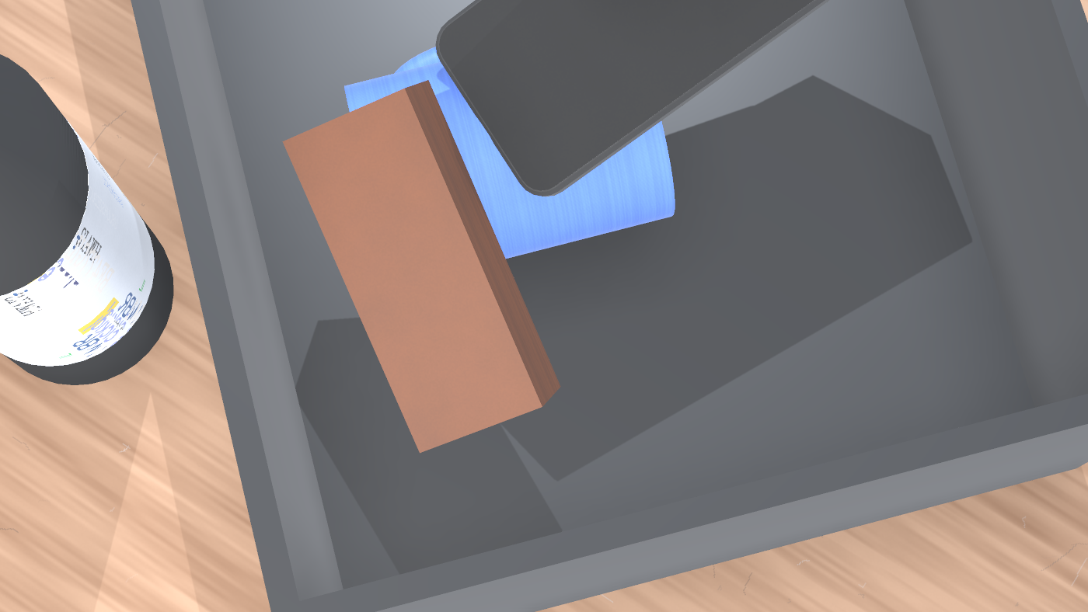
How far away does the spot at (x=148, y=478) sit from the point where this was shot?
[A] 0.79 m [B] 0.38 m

A

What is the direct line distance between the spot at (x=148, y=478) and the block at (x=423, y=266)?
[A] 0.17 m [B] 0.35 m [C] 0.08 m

A

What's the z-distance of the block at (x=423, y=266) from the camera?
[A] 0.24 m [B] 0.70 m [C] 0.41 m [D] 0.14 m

B

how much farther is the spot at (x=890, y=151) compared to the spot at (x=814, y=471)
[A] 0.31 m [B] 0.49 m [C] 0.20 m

C

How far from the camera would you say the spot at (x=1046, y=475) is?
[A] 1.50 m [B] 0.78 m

B

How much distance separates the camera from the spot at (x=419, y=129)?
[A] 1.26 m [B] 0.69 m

B

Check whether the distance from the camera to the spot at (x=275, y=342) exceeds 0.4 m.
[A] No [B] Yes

B

